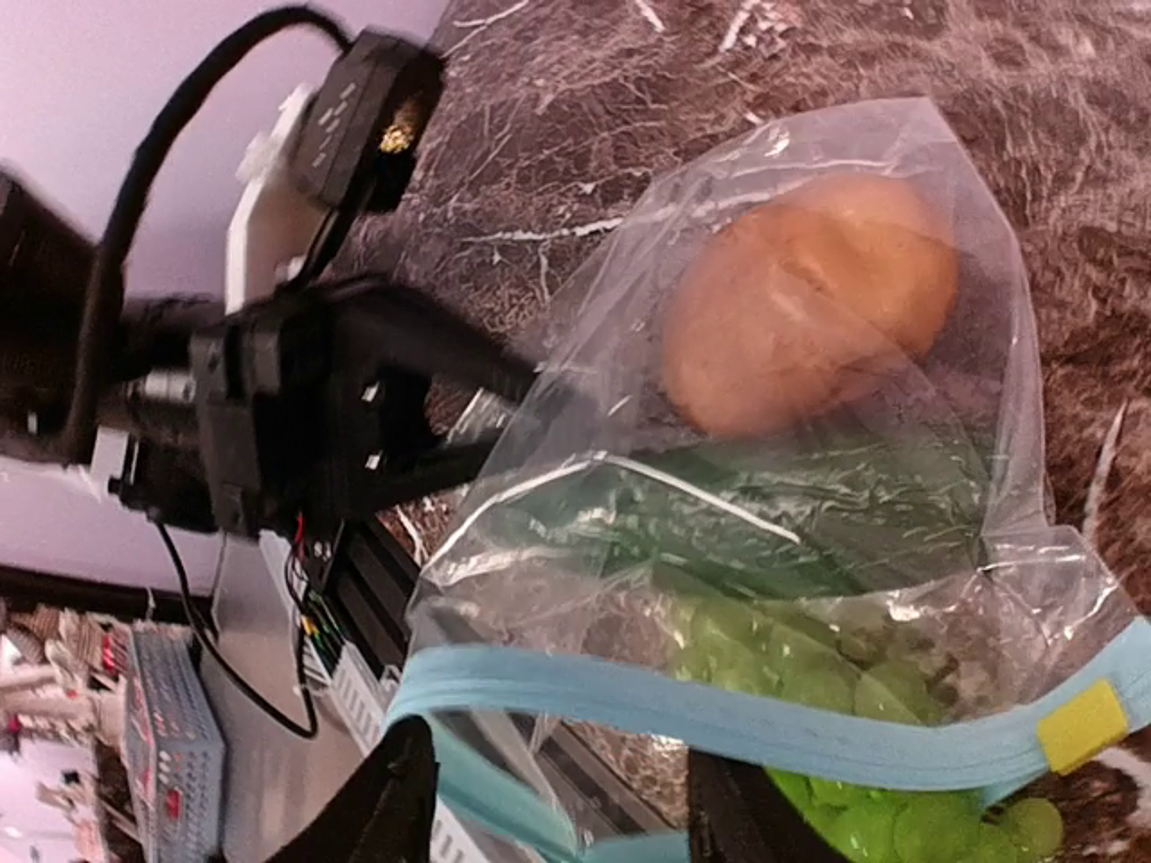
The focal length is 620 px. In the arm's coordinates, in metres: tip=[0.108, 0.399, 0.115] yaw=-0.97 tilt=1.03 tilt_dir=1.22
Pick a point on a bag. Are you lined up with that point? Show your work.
Bag: pixel (752, 534)
Where the gripper would land if lowered vertically: (806, 684)
Error right in the picture ≈ -0.005 m
Error up in the picture ≈ 0.046 m
Picture right, in the arm's axes = (cos(yaw), sin(yaw)) = (cos(-0.97), sin(-0.97)) = (0.565, -0.825)
Picture up, in the arm's axes = (-sin(yaw), cos(yaw)) = (0.825, 0.565)
Move = error right * picture right + error up * picture up = -0.005 * (0.565, -0.825) + 0.046 * (0.825, 0.565) = (0.035, 0.030) m
Goal = tip + move = (0.108, 0.399) + (0.035, 0.030) = (0.143, 0.429) m
Distance to move = sqrt(0.035^2 + 0.030^2) = 0.046 m
Lined up (within 0.02 m)? 0.046 >= 0.02, so no
